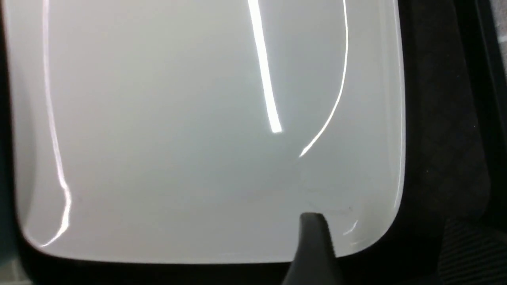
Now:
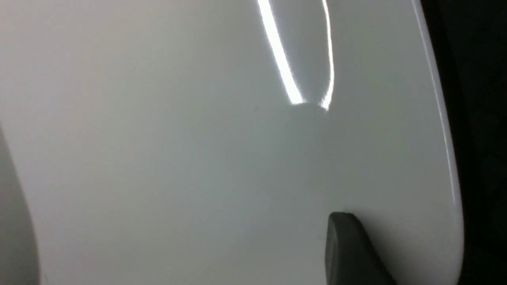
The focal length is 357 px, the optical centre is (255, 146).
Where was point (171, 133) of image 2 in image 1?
[183, 111]
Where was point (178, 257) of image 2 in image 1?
[179, 197]
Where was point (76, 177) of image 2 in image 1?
[110, 139]
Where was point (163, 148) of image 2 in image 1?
[177, 120]
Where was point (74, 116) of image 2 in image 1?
[114, 96]
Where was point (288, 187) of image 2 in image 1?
[257, 149]
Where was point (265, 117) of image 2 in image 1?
[247, 104]
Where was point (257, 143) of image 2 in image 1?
[240, 120]
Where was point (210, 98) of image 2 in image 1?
[213, 89]
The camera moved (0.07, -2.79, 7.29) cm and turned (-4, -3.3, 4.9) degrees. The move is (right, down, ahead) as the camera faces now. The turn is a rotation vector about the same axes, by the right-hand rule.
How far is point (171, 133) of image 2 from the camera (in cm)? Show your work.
Same point in image 1: (183, 111)
Lens distortion: small
Without the rotation = (183, 111) rotated by (4, 3.3, -4.9) degrees = (200, 92)
Parallax in y = 92 − 133 = -41 px
Pixels from centre = 92 − 146 = -54 px
Depth = (focal length × move down − pixels from centre × move ahead) ÷ parallax = (357 × (-2.79) − (-54) × 7.29) ÷ (-41) = (-996.03 − (-393.66)) ÷ (-41) = -602.37 ÷ (-41) = 14.7 cm
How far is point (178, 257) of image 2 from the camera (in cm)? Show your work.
Same point in image 1: (179, 197)
Lens distortion: small
Without the rotation = (179, 197) rotated by (4, 3.3, -4.9) degrees = (204, 177)
Parallax in y = 177 − 257 = -80 px
Pixels from centre = 177 − 146 = 31 px
Depth = (focal length × move down − pixels from centre × move ahead) ÷ parallax = (357 × (-2.79) − 31 × 7.29) ÷ (-80) = (-996.03 − 225.99) ÷ (-80) = -1222.02 ÷ (-80) = 15.3 cm
